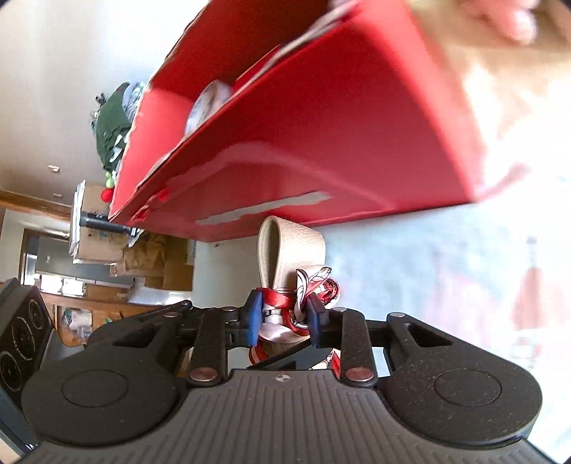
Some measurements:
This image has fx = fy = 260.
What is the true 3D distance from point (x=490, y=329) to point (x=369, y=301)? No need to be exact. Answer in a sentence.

From point (x=490, y=329) to point (x=369, y=301) it is 8 centimetres.

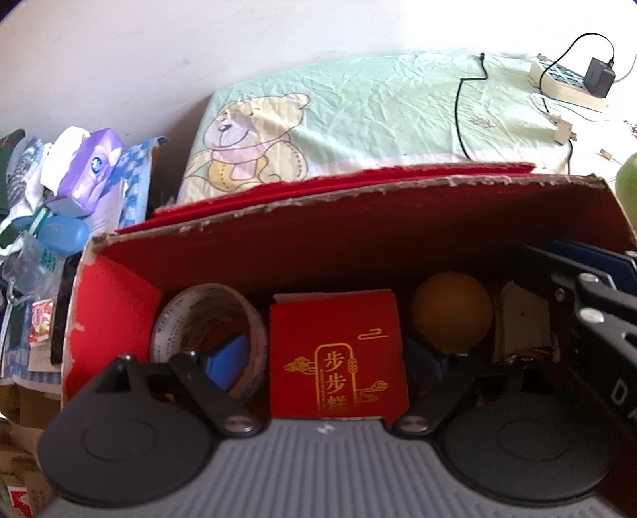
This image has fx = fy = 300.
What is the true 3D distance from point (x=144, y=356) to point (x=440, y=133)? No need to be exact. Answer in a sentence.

From point (x=144, y=356) to point (x=440, y=133) it is 36 centimetres.

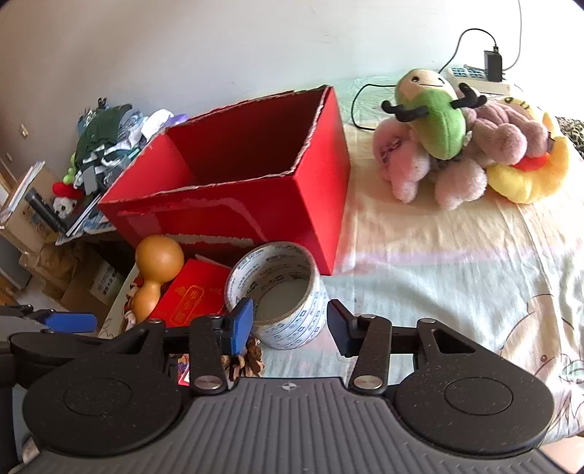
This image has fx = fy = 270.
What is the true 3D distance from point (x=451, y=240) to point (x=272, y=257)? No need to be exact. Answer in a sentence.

From point (x=451, y=240) to point (x=272, y=257) it is 19 centimetres.

